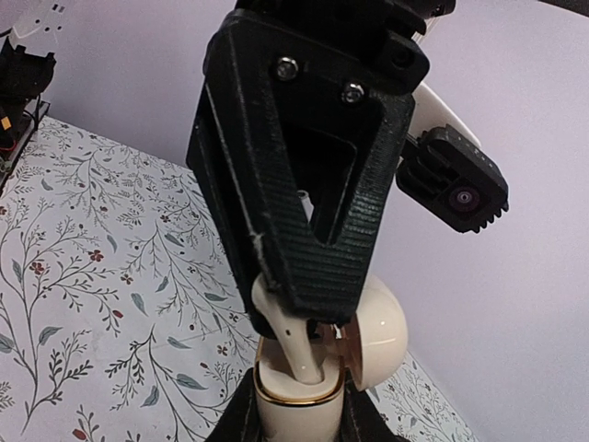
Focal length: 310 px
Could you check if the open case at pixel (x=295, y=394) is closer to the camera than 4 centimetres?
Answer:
No.
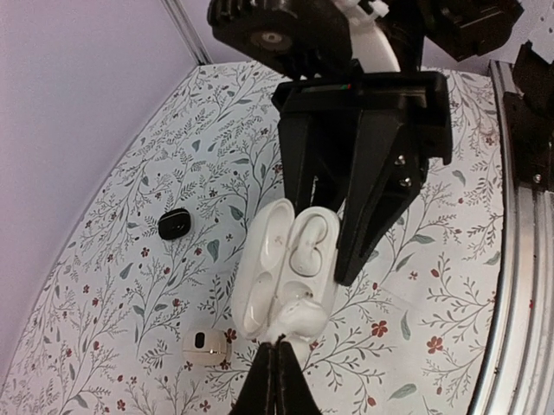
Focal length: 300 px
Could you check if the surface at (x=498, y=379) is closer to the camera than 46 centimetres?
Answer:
Yes.
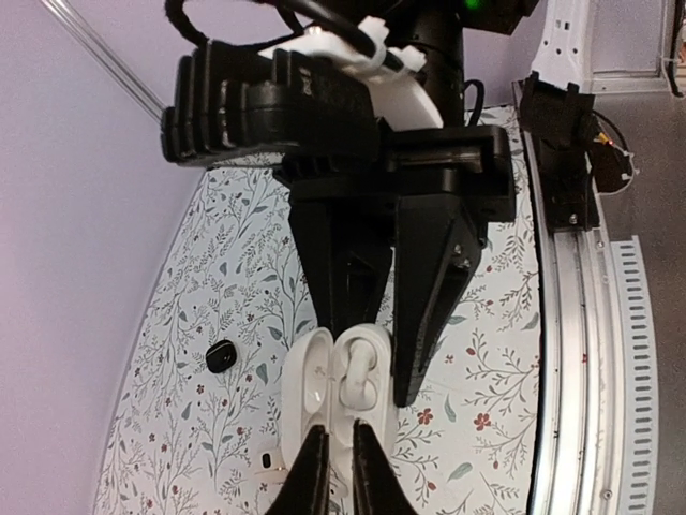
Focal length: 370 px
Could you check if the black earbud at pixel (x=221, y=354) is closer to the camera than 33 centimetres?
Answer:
No.
